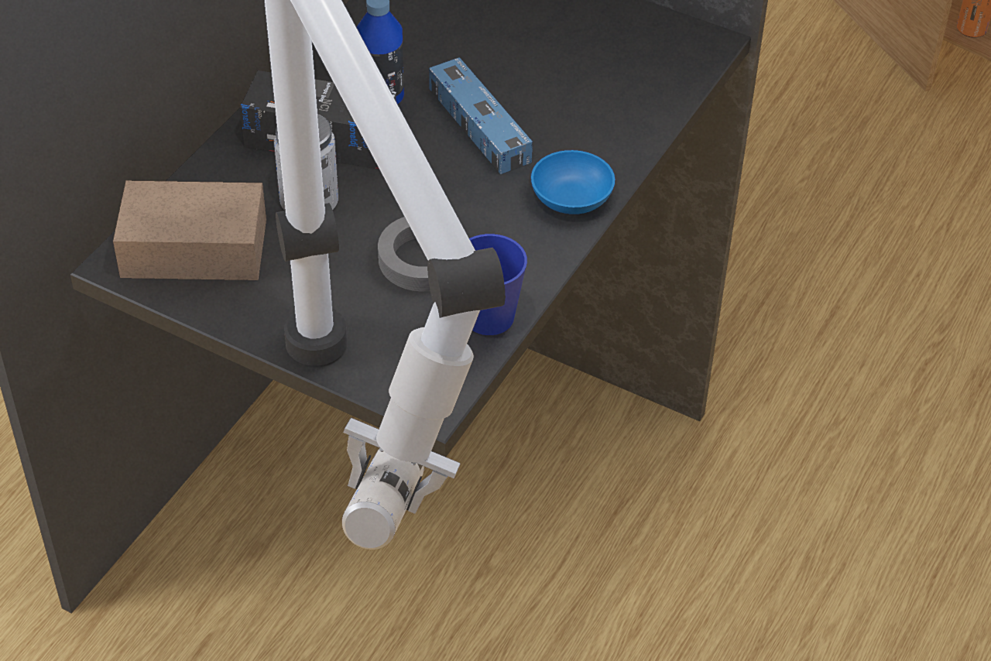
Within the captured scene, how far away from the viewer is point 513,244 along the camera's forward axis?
2221mm

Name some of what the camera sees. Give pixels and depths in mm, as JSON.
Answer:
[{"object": "can", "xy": [380, 501], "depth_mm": 1794}, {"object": "box", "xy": [480, 115], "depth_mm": 2468}]

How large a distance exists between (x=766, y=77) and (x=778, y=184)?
0.333m

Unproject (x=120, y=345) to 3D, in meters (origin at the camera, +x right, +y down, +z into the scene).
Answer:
(-0.569, 0.023, 2.800)

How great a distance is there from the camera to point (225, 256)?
2.277 meters

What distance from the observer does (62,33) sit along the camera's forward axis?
237.1 cm

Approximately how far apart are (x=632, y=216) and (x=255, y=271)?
35.46 inches

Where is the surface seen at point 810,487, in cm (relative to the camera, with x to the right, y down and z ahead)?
(54.2, 27.0, 318.3)

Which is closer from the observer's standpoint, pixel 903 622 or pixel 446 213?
pixel 446 213

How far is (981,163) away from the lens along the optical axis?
3753mm

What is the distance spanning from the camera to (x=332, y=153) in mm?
2327

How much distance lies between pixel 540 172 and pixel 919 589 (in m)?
1.096

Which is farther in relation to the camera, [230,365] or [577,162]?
[230,365]

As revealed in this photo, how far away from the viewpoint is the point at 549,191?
2.419 metres

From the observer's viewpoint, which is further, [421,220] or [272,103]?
[272,103]

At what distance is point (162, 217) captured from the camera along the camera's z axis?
7.507 feet

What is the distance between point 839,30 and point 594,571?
5.112 ft

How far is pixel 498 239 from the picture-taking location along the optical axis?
2.229m
